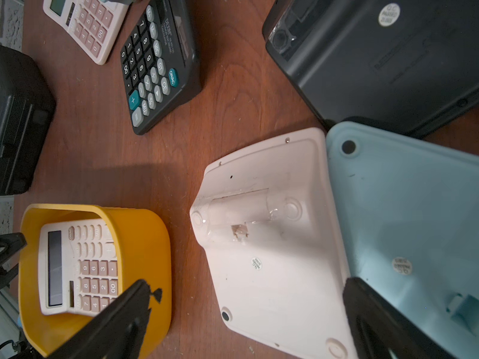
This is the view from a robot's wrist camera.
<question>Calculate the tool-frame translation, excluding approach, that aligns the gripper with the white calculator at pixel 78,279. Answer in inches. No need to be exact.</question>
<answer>8 inches to the left, then 5 inches down</answer>
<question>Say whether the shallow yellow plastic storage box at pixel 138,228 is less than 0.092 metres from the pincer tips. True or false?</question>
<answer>false</answer>
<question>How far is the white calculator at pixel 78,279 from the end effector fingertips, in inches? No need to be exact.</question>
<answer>11 inches</answer>
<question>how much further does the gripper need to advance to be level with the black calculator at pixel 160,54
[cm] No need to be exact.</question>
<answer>18 centimetres</answer>
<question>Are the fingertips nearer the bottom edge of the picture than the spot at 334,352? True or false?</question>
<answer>false</answer>
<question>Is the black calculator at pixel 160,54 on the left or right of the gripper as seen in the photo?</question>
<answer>left</answer>
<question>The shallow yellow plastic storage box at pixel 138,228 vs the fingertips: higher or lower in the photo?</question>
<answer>higher</answer>
